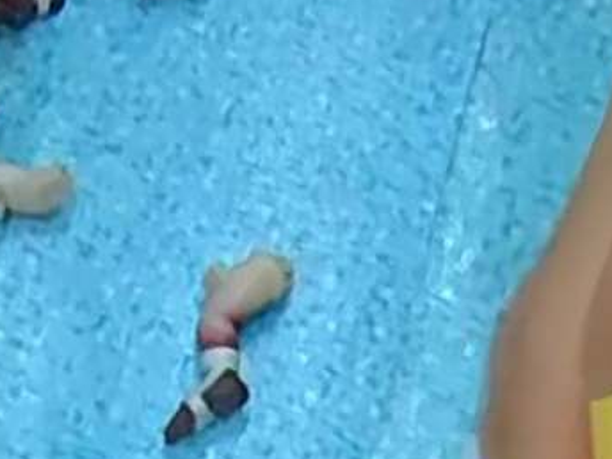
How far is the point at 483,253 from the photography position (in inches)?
9.56

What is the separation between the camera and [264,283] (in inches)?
8.95

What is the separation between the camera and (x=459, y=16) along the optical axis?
10.67 inches

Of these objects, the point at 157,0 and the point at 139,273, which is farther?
the point at 157,0

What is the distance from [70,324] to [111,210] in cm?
2.4

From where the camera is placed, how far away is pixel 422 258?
241 mm

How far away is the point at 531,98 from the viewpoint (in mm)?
261

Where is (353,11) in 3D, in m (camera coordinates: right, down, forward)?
(0.009, -0.042, 0.270)

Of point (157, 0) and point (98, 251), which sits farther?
point (157, 0)

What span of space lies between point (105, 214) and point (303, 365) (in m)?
0.044

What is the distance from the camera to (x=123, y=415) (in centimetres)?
22.0

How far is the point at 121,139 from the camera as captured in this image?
0.821 ft

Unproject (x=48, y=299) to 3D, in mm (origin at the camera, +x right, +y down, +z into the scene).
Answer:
(-43, 12, 231)

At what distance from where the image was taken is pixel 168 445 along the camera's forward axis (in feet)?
0.714

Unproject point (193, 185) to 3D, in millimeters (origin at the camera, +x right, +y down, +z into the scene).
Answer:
(-20, -8, 246)

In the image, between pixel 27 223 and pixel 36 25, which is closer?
pixel 27 223

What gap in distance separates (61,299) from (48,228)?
14 mm

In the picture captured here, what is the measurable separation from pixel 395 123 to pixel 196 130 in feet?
0.120

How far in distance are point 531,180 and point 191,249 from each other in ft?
0.205

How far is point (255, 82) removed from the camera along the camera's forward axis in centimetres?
26.0

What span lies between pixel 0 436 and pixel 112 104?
0.069m
